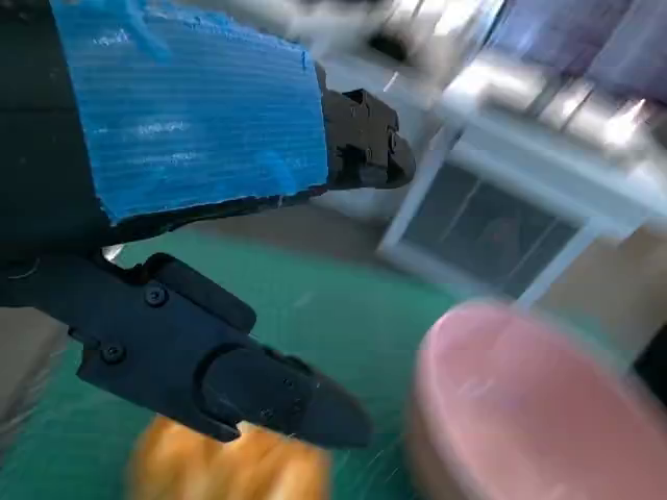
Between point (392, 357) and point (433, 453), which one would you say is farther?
point (392, 357)

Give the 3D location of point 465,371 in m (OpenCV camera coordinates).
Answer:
(0.110, 0.098, 0.336)

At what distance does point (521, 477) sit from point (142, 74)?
1.190 ft

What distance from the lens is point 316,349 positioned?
347mm

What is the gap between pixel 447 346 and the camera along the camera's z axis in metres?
0.311

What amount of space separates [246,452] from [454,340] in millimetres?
177

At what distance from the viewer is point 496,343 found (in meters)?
0.343

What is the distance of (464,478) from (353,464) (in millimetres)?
103

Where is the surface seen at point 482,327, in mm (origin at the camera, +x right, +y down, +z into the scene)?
(122, 61, 333)

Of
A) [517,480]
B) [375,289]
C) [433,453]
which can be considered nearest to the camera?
[433,453]

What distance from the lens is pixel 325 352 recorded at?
349 millimetres

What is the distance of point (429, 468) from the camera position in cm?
23.0

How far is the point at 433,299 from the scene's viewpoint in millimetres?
448

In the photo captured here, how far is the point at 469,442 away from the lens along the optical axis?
317 mm

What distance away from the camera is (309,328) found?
36.3 cm

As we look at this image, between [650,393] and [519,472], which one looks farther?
[650,393]

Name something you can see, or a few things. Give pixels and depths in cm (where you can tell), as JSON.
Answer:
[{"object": "blue tape", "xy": [188, 115]}, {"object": "blurred orange loaf", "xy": [230, 469], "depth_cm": 21.0}]

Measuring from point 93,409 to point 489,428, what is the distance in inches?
11.53
